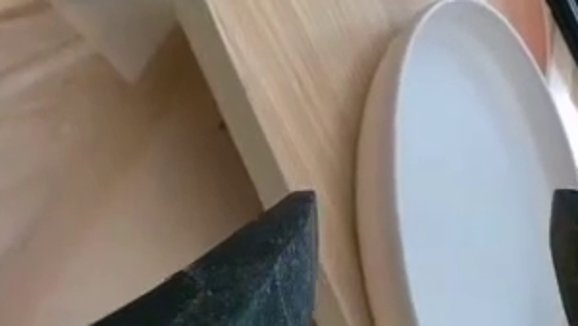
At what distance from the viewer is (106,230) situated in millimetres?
177

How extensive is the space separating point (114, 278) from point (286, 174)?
0.176 feet

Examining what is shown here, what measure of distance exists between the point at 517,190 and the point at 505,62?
59 millimetres

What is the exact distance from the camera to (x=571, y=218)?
0.093 m

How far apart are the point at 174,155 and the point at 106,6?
4.8cm

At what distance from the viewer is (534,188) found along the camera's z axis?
11.29 inches

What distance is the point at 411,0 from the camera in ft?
0.799

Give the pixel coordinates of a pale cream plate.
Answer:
(465, 199)

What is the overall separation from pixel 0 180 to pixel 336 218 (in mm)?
83

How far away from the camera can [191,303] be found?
0.068m

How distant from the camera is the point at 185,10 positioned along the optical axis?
0.532ft

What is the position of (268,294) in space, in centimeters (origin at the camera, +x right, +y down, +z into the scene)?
(-0.2, 1.5, 7.6)

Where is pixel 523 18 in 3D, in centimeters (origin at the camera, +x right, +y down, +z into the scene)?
(18.5, -11.4, 46.5)

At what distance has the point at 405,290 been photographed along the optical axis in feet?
0.506

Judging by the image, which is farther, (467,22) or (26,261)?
(467,22)

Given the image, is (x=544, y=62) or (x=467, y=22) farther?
(x=544, y=62)

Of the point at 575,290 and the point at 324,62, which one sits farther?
the point at 324,62

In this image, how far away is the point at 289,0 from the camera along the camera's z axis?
18.4 centimetres
